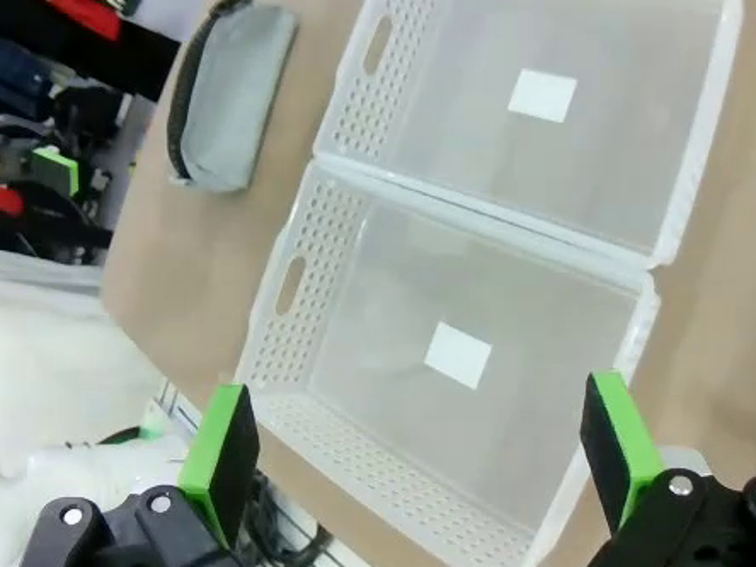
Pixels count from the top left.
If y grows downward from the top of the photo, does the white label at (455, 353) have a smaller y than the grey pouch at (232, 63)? no
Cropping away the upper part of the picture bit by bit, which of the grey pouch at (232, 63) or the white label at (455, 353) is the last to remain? the white label
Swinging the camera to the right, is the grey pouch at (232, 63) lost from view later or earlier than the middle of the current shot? earlier
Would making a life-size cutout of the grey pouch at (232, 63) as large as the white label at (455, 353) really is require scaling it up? no
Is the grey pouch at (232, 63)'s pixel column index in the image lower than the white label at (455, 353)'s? yes
